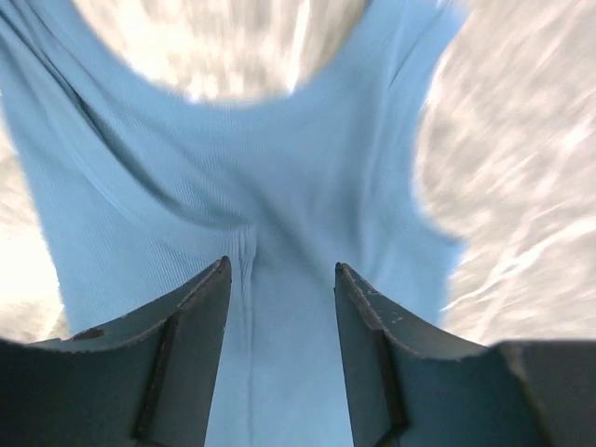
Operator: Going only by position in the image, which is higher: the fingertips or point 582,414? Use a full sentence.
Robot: The fingertips are higher in the image.
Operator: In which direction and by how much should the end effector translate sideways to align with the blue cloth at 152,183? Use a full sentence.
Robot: The side offset from the fingertips to the blue cloth at 152,183 works out to 3.0 in to the left.
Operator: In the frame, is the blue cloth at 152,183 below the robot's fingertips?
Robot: No.
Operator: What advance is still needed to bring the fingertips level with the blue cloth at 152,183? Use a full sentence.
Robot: Counting only the direction the gripper points, the blue cloth at 152,183 is ahead of the jaw tips by 2.5 in.
